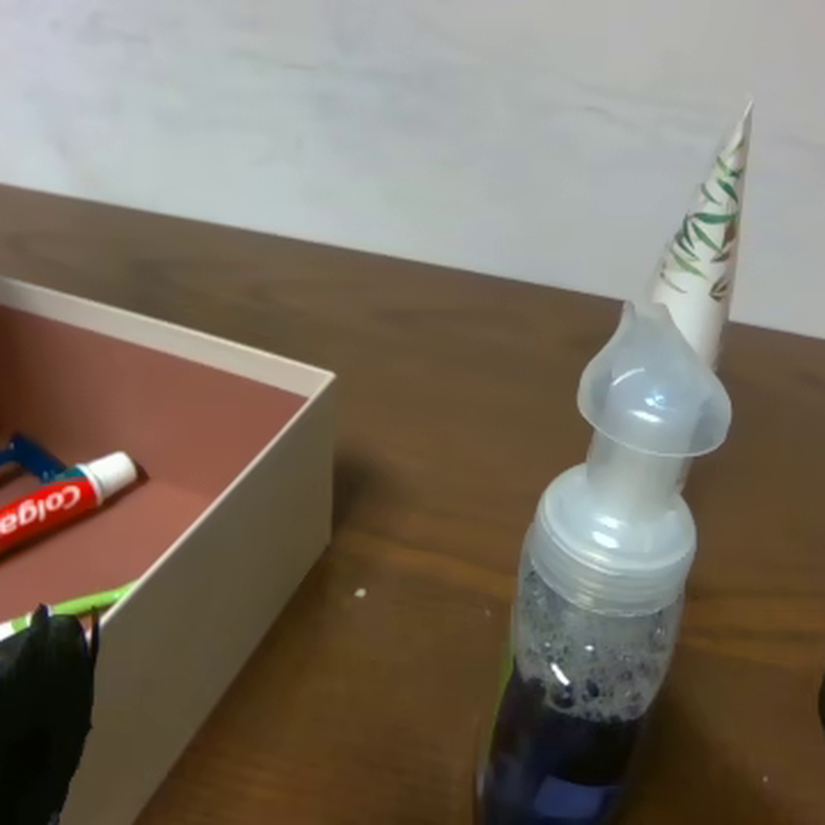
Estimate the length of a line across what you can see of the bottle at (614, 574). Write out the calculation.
True size ≈ 3.9 cm
Edge pixels: (524, 552), (682, 591)
Size in the image = √((682 − 524)² + (591 − 552)²) = 163 px
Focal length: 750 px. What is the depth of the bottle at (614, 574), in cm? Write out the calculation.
Distance from the camera = focal length × true size ÷ size in the image = 750 × 3.9 ÷ 163 = 17.9 cm
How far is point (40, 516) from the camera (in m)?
0.319
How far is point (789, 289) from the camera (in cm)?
57.0
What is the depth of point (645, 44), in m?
0.498
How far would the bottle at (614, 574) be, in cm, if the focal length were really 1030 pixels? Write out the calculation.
Distance from the camera = focal length × true size ÷ size in the image = 1030 × 3.9 ÷ 163 = 24.6 cm
